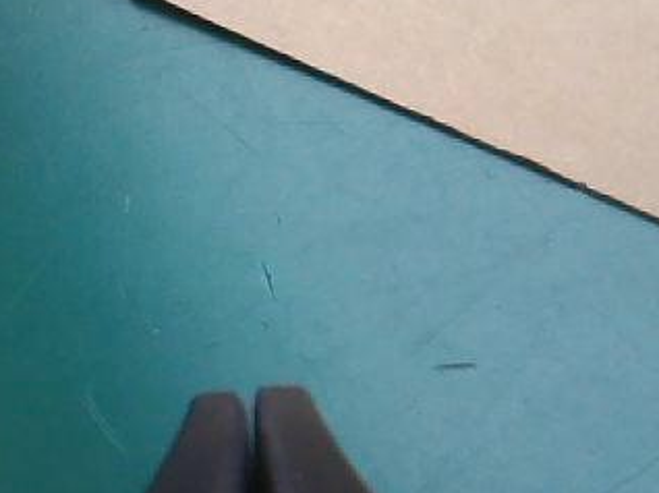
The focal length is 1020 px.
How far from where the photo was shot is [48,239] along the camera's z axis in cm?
27.0

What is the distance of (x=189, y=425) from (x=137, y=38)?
21.0cm

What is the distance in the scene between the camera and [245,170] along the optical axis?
276 millimetres

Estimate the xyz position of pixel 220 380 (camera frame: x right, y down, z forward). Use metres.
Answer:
(-0.027, 0.033, 0.252)

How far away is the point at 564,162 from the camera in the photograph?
27.0 centimetres

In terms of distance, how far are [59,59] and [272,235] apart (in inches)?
3.45

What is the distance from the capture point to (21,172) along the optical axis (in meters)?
0.279

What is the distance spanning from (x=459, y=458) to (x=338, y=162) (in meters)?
0.083

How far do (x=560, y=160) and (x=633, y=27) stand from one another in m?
0.046

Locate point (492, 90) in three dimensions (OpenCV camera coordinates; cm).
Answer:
(4.4, -4.2, 28.1)

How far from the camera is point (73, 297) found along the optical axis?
0.863 ft

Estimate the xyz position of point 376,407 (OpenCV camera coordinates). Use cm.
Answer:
(1.1, 3.8, 24.8)

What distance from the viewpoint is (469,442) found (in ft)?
0.799

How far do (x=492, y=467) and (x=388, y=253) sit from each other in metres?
0.058

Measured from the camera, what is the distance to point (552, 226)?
0.264m

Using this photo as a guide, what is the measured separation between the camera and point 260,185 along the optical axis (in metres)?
0.274

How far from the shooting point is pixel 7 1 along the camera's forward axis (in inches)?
12.00
